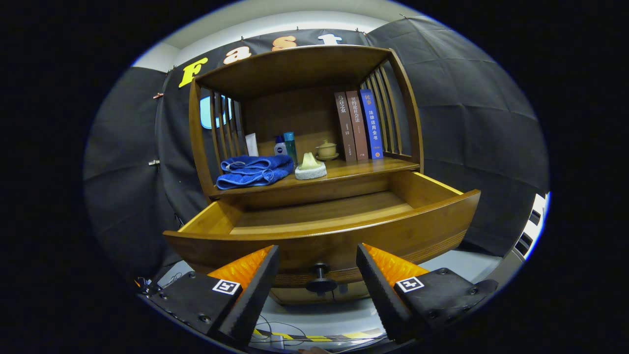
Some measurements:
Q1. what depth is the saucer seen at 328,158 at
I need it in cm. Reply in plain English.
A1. Roughly 57.7 centimetres from the viewpoint.

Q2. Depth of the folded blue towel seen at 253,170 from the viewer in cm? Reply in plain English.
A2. The camera is 38.3 centimetres from the folded blue towel seen at 253,170.

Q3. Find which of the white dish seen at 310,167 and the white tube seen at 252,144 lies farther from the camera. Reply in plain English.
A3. The farther one is the white tube.

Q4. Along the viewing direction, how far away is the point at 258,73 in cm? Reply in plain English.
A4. Around 34.7 centimetres.

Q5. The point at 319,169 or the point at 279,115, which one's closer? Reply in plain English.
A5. The point at 319,169, it seems.

